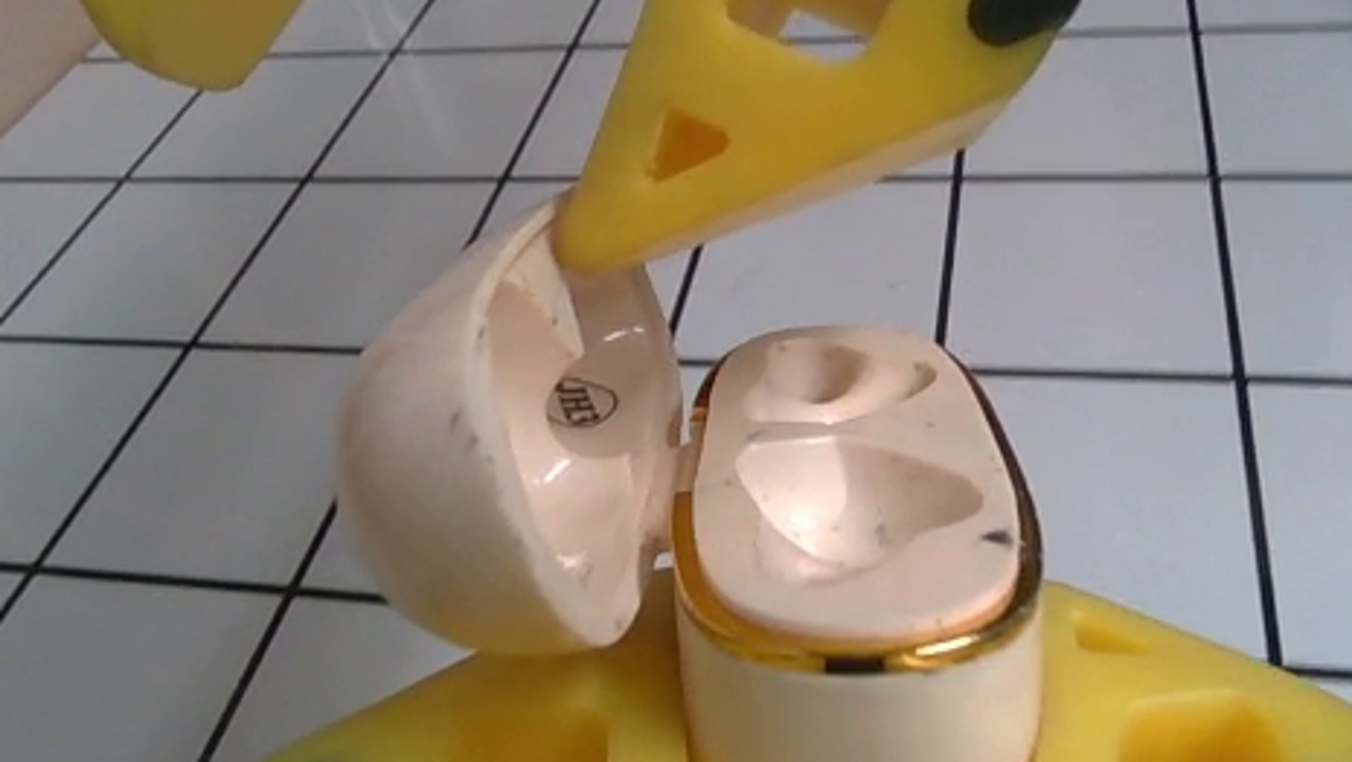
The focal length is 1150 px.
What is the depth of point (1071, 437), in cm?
37.1
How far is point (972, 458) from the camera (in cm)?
7.0
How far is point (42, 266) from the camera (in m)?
0.51
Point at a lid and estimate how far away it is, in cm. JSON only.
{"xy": [472, 440], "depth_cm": 5.9}
